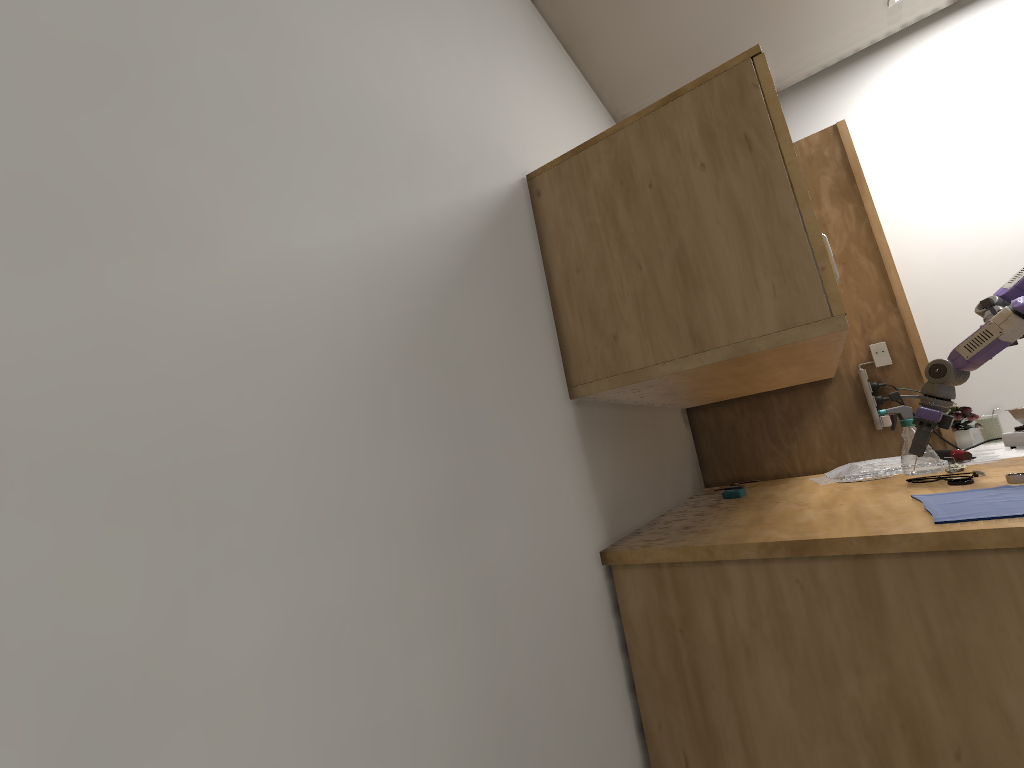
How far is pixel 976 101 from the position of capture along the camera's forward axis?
1965 millimetres

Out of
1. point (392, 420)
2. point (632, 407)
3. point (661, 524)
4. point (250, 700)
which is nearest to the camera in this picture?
point (250, 700)

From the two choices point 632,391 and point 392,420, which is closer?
point 392,420

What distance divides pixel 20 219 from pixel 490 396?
629 mm

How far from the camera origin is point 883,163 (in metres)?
2.12

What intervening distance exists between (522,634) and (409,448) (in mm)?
380

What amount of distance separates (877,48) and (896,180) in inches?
25.28

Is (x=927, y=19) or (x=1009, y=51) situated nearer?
(x=1009, y=51)

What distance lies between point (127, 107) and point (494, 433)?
639 millimetres

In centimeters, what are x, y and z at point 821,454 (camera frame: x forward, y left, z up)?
(184.5, -121.7, -27.7)

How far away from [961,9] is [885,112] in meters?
0.45

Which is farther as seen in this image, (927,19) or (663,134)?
(927,19)

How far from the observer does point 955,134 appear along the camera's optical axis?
1995mm

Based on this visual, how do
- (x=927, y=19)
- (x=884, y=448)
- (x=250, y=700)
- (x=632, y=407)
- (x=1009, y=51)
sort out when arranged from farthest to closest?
1. (x=927, y=19)
2. (x=1009, y=51)
3. (x=884, y=448)
4. (x=632, y=407)
5. (x=250, y=700)

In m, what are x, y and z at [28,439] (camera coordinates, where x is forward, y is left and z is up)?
(0.354, 0.365, -0.042)

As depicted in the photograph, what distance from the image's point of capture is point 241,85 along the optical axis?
1.928ft

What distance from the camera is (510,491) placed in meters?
0.85

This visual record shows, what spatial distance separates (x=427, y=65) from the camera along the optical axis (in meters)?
0.98

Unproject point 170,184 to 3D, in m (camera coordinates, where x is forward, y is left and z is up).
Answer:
(0.486, 0.354, 0.207)

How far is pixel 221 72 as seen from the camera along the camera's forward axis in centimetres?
56.8

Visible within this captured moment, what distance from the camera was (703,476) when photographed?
2.08 m

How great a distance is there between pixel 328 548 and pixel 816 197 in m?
2.21

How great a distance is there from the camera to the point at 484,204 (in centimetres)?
103.5
